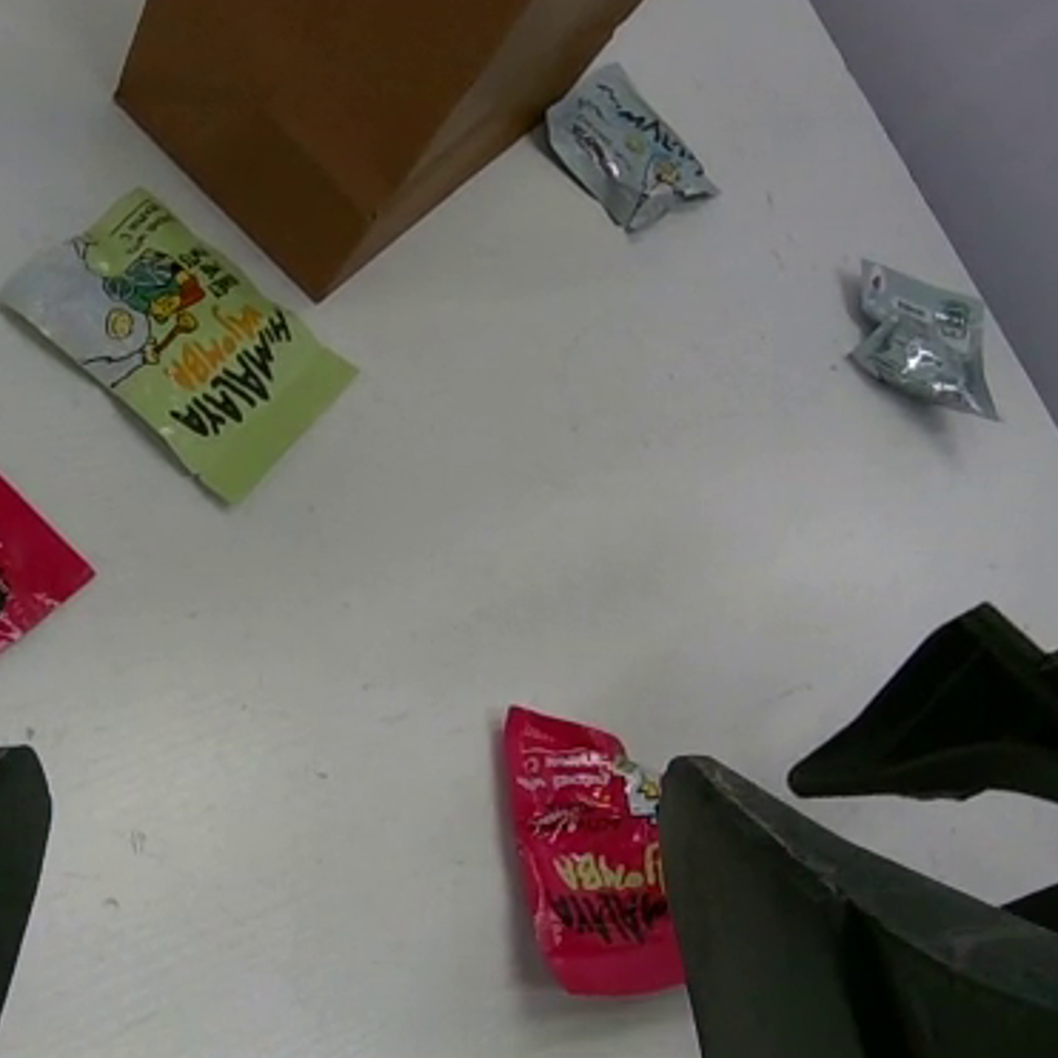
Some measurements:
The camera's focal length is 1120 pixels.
breadth of the green packet near (138, 300) (mm)	104
estimated 3D distance, the red foil packet near (583, 799) to the green packet near (138, 300) (mm)	235
